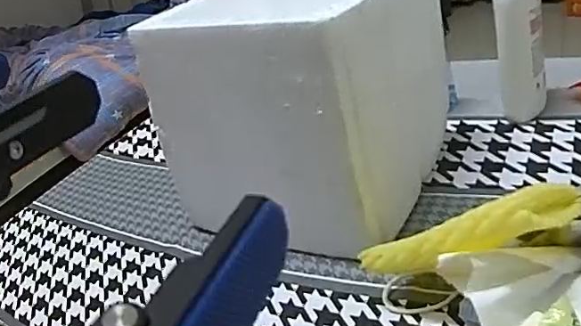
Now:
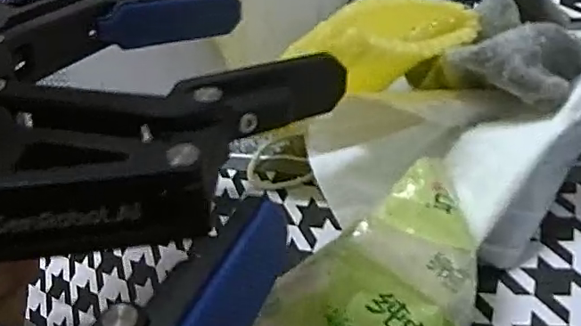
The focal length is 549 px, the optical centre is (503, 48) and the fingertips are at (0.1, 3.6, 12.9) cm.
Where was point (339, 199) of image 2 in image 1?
[489, 323]
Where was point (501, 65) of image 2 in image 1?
out of view
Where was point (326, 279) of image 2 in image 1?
out of view
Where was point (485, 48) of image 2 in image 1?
out of view
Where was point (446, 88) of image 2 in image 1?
[558, 245]
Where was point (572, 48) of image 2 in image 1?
out of view
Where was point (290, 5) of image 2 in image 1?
[404, 163]
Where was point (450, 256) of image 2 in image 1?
out of view
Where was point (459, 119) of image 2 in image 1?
[572, 268]
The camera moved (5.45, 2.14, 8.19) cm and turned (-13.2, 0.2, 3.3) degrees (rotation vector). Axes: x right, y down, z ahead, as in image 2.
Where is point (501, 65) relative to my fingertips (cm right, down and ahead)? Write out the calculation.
Same point in image 1: out of view, so can't triangulate
Estimated depth ≈ 17.1 cm
Right of the camera = (x - centre x) * depth / focal length = (501 - 503) * 17.1 / 549 = -0.1 cm
Down from the camera = (y - centre y) * depth / focal length = (65 - 48) * 17.1 / 549 = 0.5 cm
From the fingertips = (right, down, depth) - fingertips = (-0.1, 0.5, 17.1) - (0.1, 3.6, 12.9) = (-0.2, -3.1, 4.2) cm
Is that point where the fingertips would close? no
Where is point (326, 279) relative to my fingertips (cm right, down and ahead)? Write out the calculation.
Same point in image 1: out of view, so can't triangulate
Estimated depth ≈ 13.9 cm
Right of the camera ≈ -5.0 cm
Down from the camera ≈ 6.5 cm
From the fingertips = (right, down, depth) - fingertips = (-5.0, 6.5, 13.9) - (0.1, 3.6, 12.9) = (-5.1, 2.9, 1.0) cm
Is that point where the fingertips would close? no
